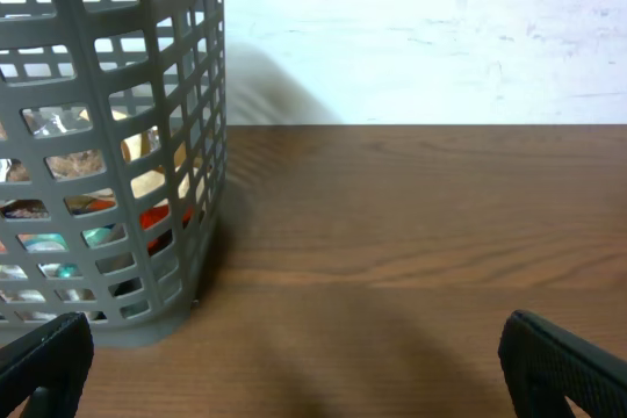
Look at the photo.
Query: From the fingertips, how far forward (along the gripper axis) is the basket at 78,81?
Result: That'd be 8.5 cm.
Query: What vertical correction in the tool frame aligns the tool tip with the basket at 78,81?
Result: Roughly 5.5 cm up.
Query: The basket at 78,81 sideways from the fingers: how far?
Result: It comes to 8.9 cm left.
